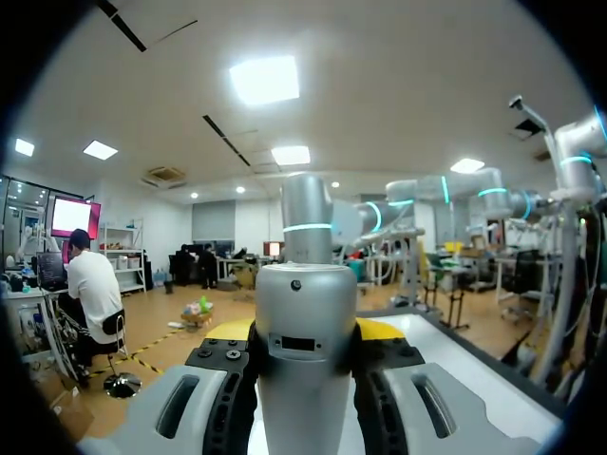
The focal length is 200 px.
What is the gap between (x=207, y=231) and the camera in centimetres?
533.6

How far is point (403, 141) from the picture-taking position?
268.6 cm

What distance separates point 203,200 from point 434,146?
18.884 ft

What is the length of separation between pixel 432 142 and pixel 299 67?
235.6 centimetres

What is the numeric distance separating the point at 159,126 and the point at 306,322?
297.9 centimetres

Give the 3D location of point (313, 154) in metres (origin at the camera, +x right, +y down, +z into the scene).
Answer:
(0.177, -1.276, 3.348)

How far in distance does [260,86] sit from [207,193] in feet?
12.509

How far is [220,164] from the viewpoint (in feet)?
11.322

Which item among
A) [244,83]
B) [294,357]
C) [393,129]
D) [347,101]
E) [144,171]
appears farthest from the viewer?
[144,171]

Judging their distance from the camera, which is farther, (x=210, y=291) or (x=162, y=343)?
(x=210, y=291)

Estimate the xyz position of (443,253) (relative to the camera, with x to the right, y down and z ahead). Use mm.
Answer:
(3437, 607, 4078)

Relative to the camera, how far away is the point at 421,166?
11.554ft

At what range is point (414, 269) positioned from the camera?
2.071m

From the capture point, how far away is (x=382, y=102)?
185.7cm

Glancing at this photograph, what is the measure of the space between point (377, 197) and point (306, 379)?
5425 millimetres

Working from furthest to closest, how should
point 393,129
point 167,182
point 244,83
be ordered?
1. point 167,182
2. point 393,129
3. point 244,83

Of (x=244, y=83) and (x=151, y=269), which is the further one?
(x=151, y=269)

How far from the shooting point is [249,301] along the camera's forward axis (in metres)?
3.576

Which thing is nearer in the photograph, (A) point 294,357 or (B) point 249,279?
(A) point 294,357

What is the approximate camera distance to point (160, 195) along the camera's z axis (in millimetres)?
4417

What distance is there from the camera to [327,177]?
13.872 ft

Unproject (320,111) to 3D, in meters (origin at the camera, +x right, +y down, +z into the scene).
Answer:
(0.197, -1.406, 2.146)

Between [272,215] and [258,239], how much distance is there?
747 mm
